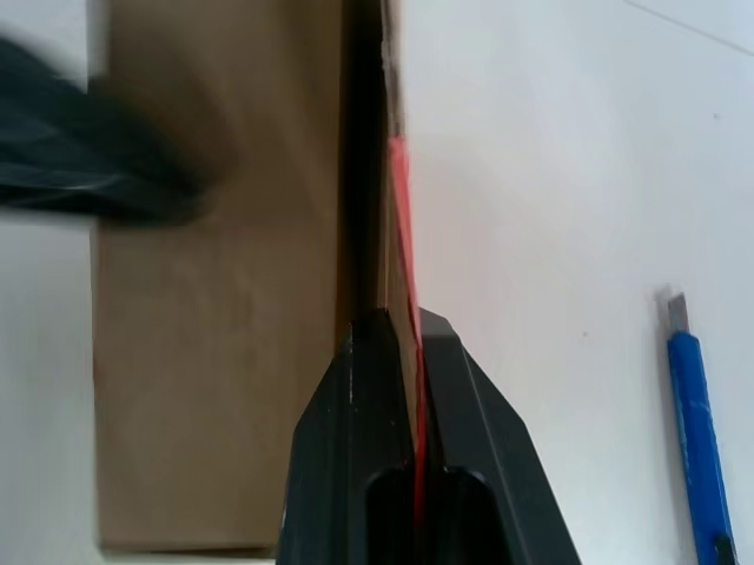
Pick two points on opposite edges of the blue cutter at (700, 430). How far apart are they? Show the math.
Actual size ≈ 1.6 cm
Edges: (678, 434), (714, 428)
Size in pixels = √((714 - 678)² + (434 - 428)²) = 36 px
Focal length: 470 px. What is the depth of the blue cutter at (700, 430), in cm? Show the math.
Depth = focal length · actual size / size in pixels = 470 · 1.6 / 36 = 20.9 cm
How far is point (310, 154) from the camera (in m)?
0.110
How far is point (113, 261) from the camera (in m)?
0.107
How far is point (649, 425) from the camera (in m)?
0.213
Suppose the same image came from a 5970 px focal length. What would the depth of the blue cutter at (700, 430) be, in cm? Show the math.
Depth = focal length · actual size / size in pixels = 5970 · 1.6 / 36 = 265.3 cm
